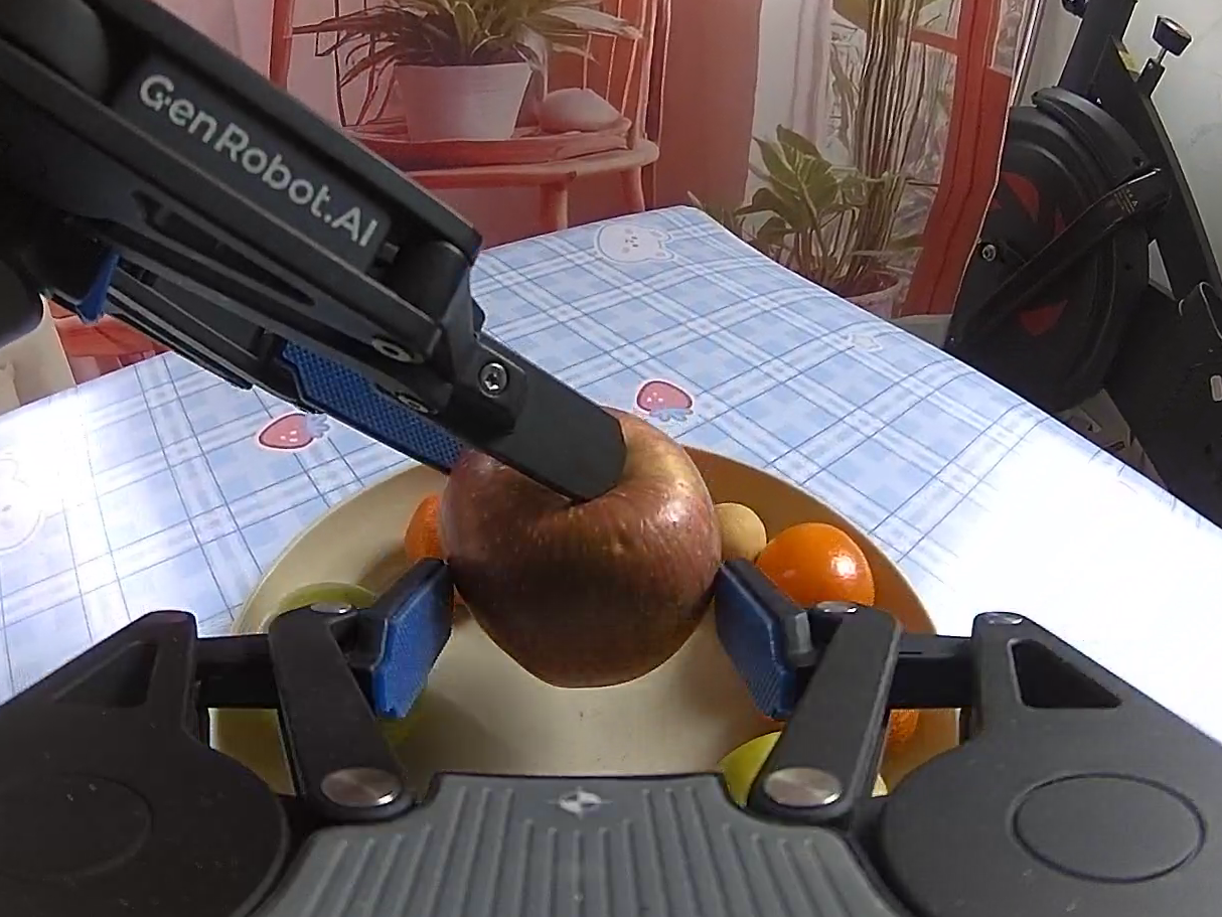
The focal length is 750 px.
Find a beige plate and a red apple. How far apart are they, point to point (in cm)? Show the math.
Beige plate: at (486, 715), depth: about 18.8 cm
Red apple: at (593, 592), depth: about 12.2 cm
Gap in the image plane: about 6.0 cm
Depth gap = 18.8 - 12.2 = 6.6 cm
Total distance = sqrt(gap in the image plane^2 + depth gap^2) = sqrt(6.0^2 + 6.6^2) = 8.9 cm
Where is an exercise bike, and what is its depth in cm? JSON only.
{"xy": [1063, 315], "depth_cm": 90.6}
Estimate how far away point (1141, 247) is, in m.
0.765
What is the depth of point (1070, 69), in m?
0.820
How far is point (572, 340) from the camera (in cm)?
36.0
